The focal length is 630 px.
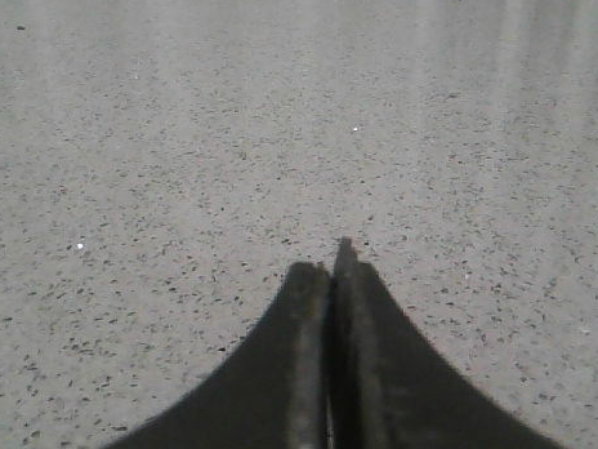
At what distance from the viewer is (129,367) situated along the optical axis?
20.4 centimetres

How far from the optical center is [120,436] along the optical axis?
18.3 centimetres

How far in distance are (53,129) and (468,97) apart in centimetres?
25.0

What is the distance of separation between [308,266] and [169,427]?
0.174 feet

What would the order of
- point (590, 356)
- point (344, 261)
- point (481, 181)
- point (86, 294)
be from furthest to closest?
point (481, 181), point (86, 294), point (590, 356), point (344, 261)

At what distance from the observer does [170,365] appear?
20.4 cm

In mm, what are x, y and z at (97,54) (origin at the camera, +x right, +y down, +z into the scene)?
(-147, -124, 464)

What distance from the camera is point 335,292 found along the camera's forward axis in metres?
0.115

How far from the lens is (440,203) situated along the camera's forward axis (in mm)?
286

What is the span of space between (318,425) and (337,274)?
51 millimetres

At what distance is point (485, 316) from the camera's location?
0.222 m

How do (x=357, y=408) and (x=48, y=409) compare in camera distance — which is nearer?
(x=357, y=408)

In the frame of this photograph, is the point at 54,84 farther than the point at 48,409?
Yes

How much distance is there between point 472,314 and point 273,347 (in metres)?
0.151

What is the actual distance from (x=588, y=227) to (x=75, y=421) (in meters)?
0.210

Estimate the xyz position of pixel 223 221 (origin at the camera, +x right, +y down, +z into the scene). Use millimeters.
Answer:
(-32, -2, 274)

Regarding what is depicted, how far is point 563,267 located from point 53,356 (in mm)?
185

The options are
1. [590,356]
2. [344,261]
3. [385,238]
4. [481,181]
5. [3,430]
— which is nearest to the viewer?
[344,261]

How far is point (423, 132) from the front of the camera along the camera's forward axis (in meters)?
0.353

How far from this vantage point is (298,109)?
1.252 ft

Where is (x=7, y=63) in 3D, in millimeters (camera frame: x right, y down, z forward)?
(-202, -112, 445)

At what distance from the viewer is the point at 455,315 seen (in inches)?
8.76

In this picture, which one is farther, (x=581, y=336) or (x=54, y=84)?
(x=54, y=84)
